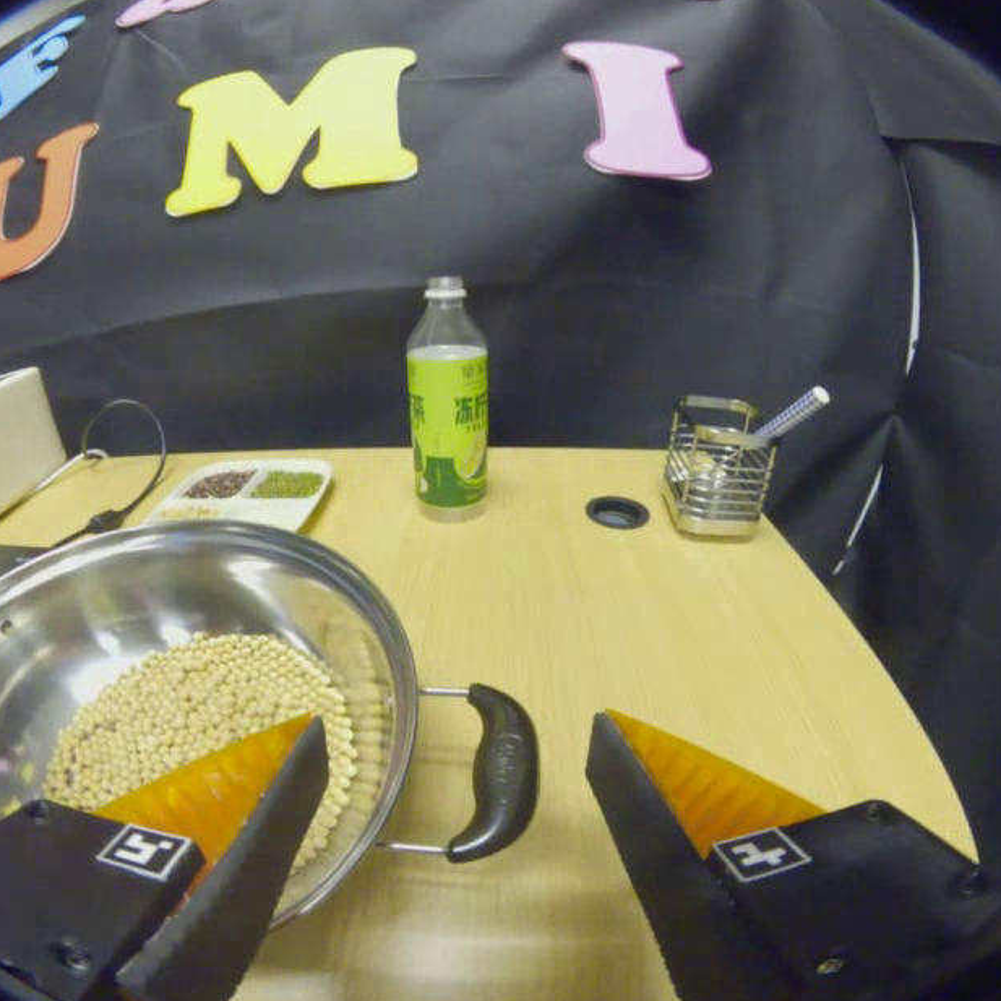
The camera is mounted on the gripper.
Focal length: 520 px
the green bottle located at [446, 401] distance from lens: 38.2 centimetres
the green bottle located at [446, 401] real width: 6.2 centimetres
